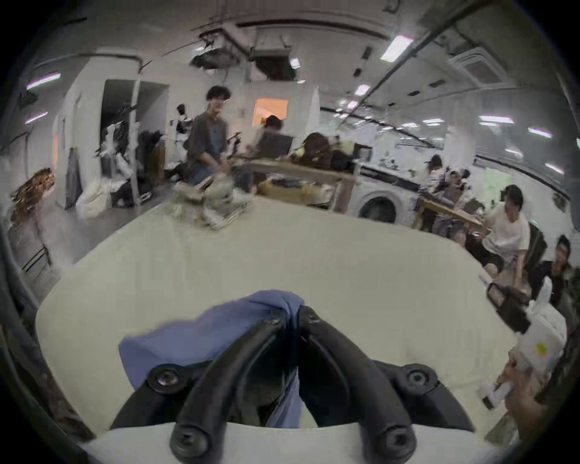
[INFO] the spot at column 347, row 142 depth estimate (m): 6.39
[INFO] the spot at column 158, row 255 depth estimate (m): 0.41
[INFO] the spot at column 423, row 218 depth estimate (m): 1.95
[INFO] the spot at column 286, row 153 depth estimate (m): 1.45
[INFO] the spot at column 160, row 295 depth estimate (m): 0.31
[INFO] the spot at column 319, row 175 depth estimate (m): 1.23
